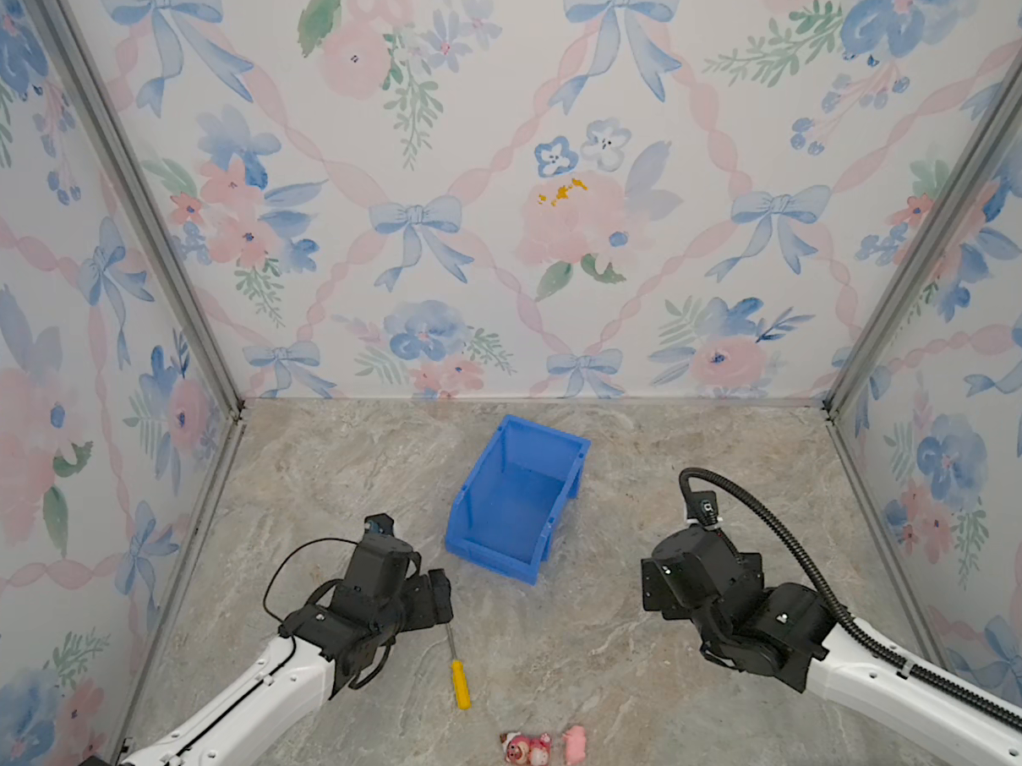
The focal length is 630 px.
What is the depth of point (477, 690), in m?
0.881
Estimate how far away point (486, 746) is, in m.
0.835
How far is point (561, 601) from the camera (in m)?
0.967
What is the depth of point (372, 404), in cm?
121.8
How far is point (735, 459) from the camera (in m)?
1.143
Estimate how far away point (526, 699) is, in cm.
87.5
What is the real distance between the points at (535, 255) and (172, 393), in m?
0.647
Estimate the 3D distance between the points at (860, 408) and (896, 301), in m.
0.225
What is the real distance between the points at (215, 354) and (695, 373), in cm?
89.5
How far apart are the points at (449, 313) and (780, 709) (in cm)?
80.4
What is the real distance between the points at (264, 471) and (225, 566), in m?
0.196
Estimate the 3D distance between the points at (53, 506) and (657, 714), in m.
0.813
